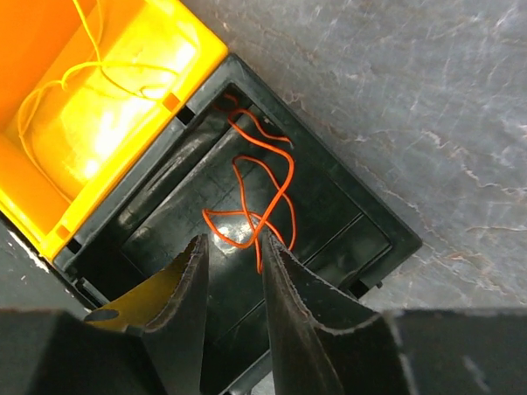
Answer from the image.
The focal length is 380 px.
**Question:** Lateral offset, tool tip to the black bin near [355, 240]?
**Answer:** Roughly 7.5 cm right for the black bin near [355, 240].

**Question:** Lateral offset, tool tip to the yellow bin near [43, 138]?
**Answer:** Roughly 13.9 cm left for the yellow bin near [43, 138].

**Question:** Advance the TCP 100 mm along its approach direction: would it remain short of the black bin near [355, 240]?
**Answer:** no

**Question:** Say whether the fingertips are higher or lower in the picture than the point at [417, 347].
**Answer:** In the picture, the fingertips appear higher than the point at [417, 347].

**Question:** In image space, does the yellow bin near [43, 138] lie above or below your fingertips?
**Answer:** The yellow bin near [43, 138] appears above the fingertips in the picture.

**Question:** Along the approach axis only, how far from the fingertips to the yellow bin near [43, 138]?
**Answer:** About 12.4 cm.

